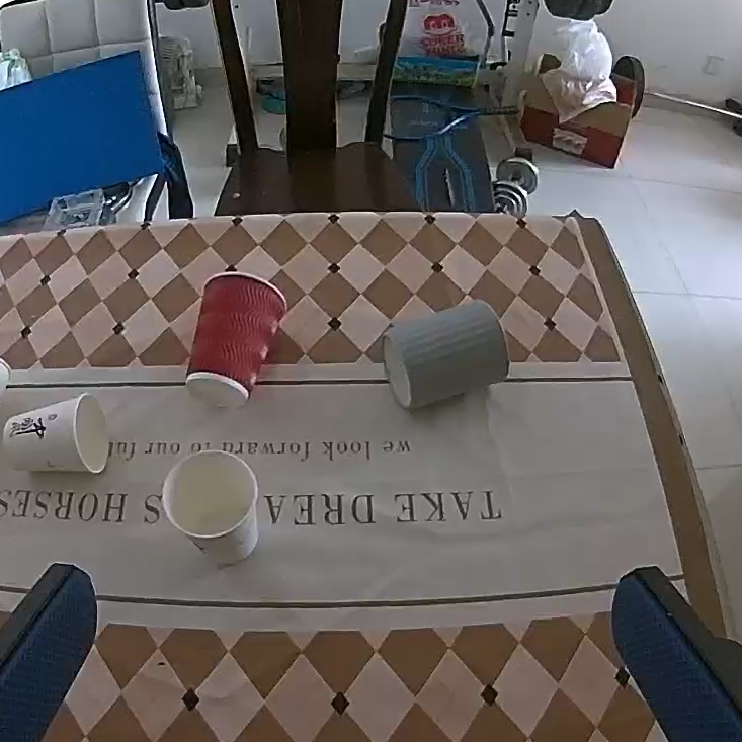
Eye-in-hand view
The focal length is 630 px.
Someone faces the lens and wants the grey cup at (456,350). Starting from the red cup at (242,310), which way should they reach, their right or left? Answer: left
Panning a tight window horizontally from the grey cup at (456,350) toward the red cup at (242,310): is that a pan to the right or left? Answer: left
